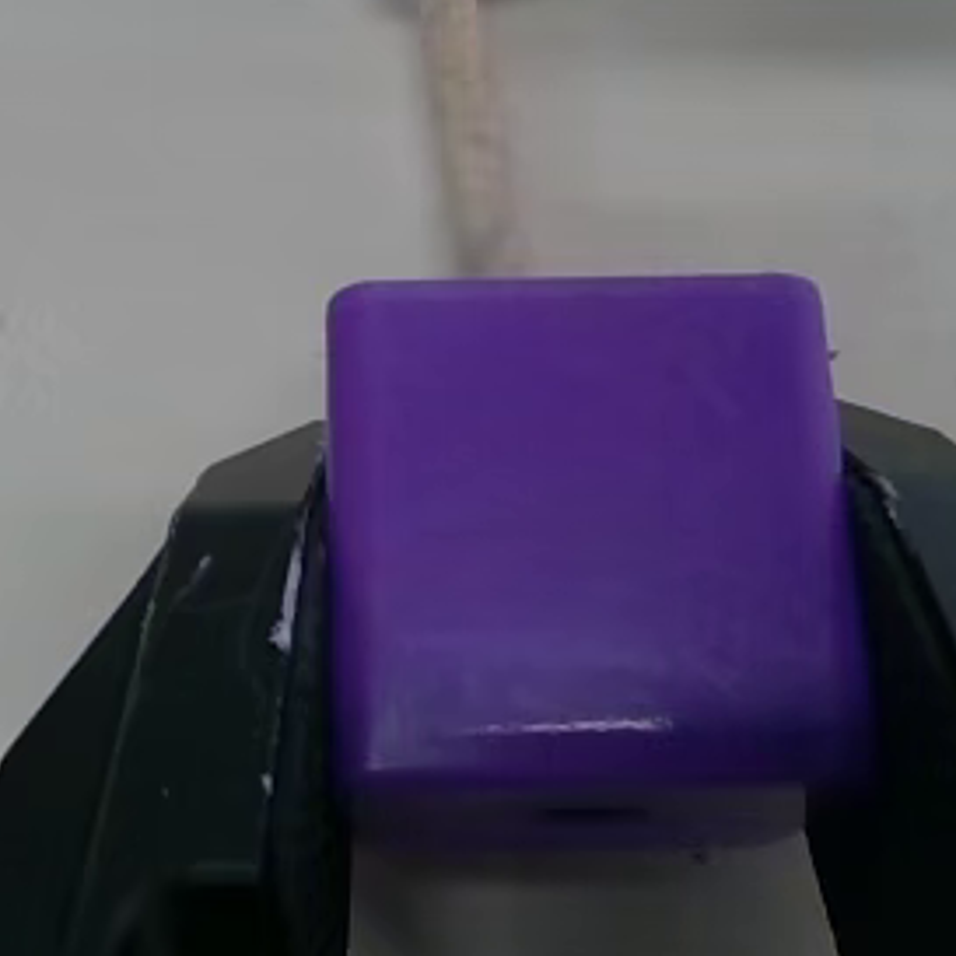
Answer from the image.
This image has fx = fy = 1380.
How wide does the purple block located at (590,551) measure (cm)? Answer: A grasp on the purple block located at (590,551) requires a jaw opening of about 2.8 centimetres.
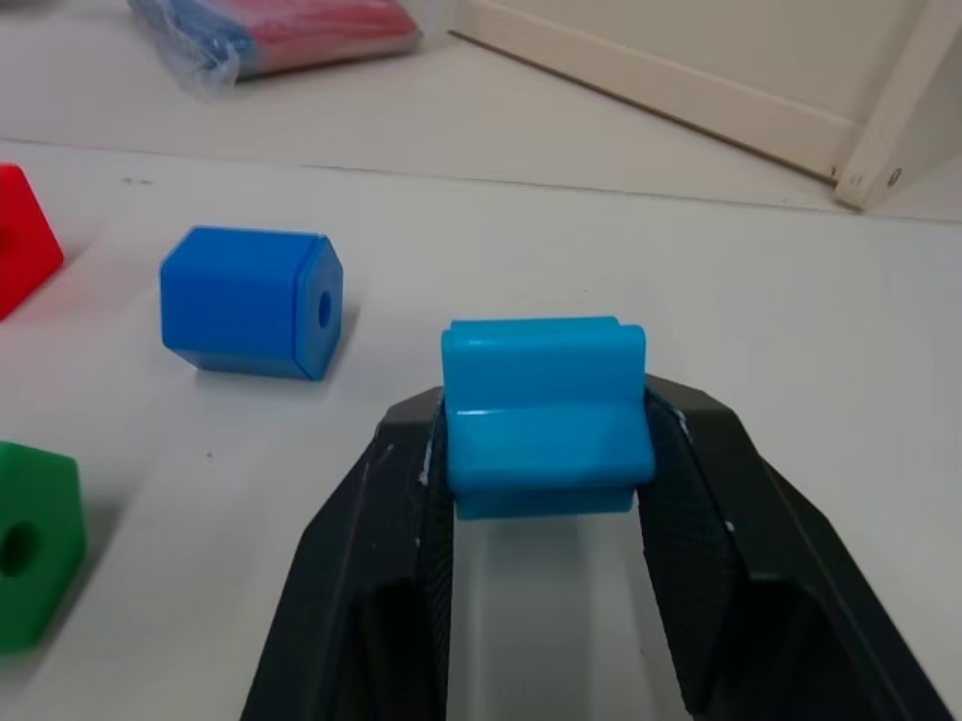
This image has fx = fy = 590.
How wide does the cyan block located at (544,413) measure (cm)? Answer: A grasp on the cyan block located at (544,413) requires a jaw opening of about 2.9 centimetres.
